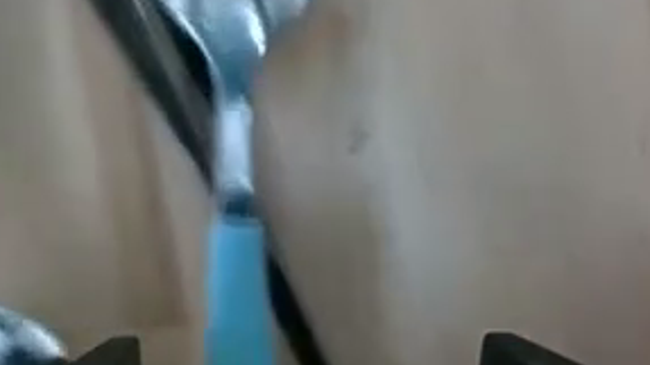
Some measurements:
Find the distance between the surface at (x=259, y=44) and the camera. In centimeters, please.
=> Roughly 12.5 cm.
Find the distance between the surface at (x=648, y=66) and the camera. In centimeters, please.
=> Roughly 13.1 cm.
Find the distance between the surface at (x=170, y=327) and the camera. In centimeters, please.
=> Roughly 12.3 cm.
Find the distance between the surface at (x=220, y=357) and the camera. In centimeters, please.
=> Roughly 11.3 cm.
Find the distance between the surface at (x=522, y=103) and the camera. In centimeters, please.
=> Roughly 13.0 cm.
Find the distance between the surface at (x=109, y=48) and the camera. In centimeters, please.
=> Roughly 12.7 cm.
